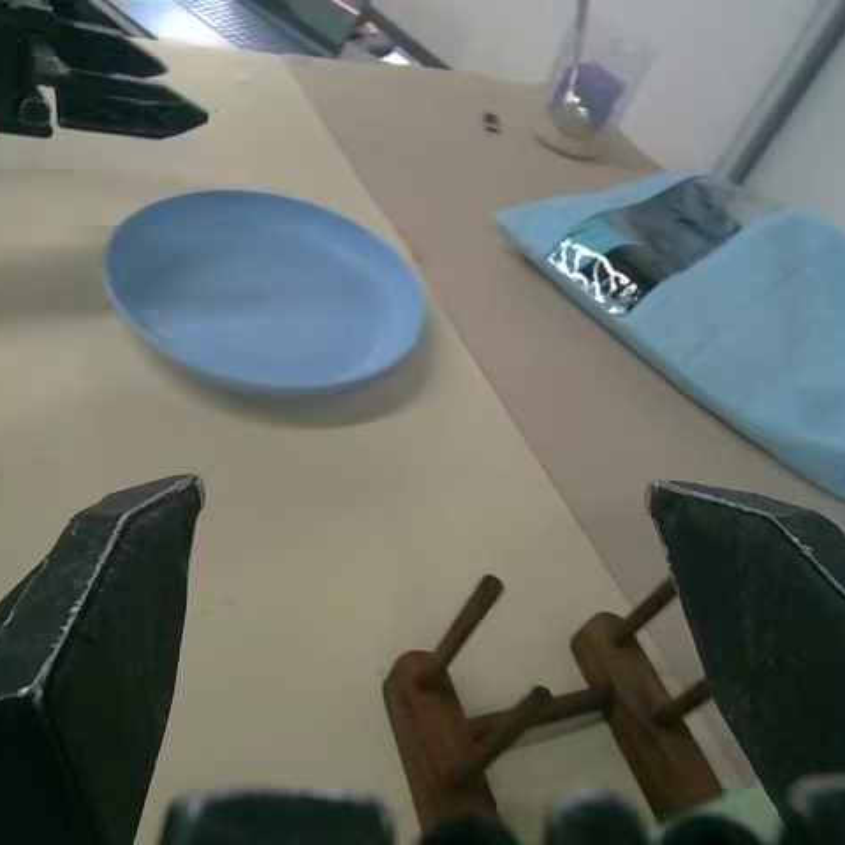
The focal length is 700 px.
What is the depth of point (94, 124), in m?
0.364
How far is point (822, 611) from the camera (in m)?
0.068
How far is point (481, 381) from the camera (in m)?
0.432
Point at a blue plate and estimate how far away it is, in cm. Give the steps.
Pixel: (264, 291)
Endpoints: (109, 255), (419, 332)
Apparent span = √((419 − 109)² + (332 − 255)²) = 319 px
Actual span ≈ 18.2 cm
Depth = focal length × actual span / apparent span = 700 × 18.2 / 319 = 39.9 cm
